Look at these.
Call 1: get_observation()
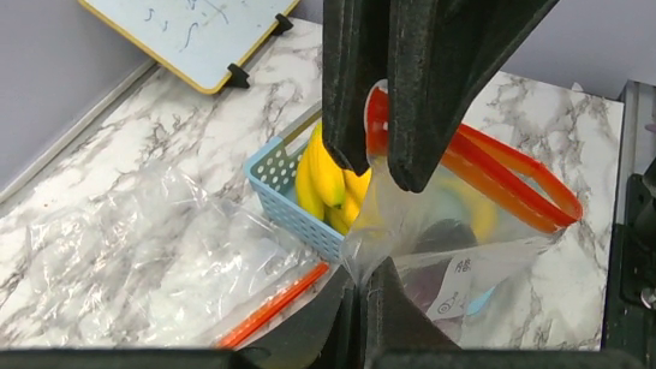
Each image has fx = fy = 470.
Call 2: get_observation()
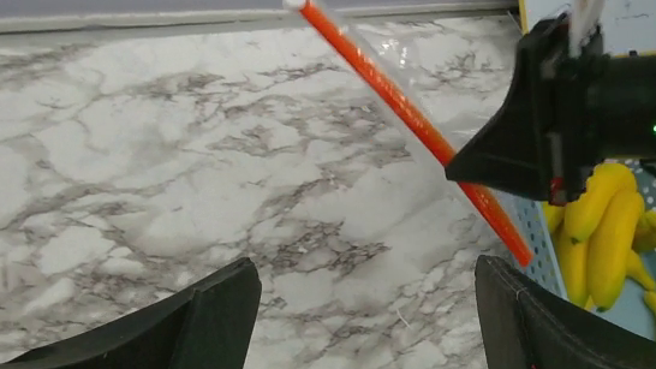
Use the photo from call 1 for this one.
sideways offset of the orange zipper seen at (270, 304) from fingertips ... 11.8 centimeters to the left
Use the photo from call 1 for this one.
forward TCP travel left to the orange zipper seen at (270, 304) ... 16.3 centimeters
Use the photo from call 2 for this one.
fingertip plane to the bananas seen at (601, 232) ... 19.4 centimeters
